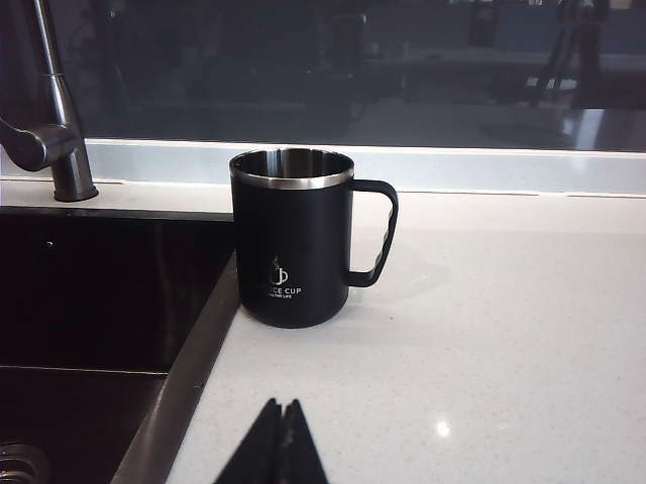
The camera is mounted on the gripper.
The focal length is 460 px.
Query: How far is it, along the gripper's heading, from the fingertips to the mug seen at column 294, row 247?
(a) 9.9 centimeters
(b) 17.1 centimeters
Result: (b)
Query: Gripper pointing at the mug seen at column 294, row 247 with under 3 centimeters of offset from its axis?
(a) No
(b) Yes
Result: (a)
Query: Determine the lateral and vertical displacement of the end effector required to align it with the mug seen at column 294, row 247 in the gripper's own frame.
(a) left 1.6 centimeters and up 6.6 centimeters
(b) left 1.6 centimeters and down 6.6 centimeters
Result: (b)
